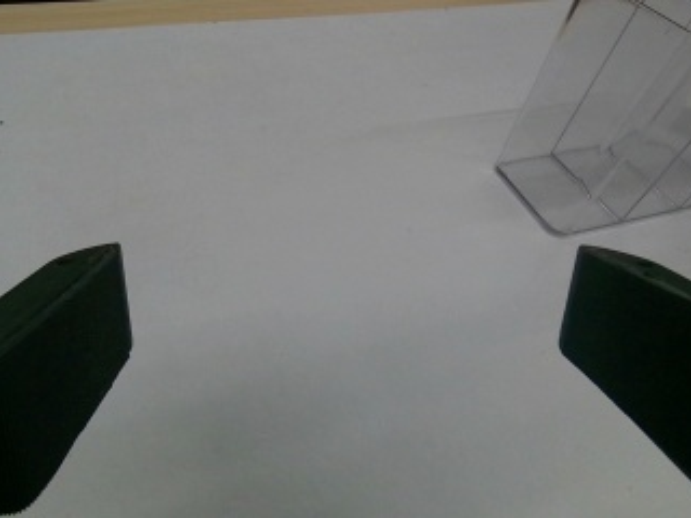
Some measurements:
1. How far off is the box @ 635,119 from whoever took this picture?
~20.1 cm
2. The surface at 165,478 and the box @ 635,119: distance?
~22.7 cm
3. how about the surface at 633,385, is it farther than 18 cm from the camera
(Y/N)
N
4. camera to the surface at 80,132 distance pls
~24.7 cm
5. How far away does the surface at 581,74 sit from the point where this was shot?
~21.4 cm
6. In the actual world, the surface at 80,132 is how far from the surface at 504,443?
~25.5 cm
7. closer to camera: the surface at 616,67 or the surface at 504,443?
the surface at 504,443
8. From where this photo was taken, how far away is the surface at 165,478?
~14.8 cm
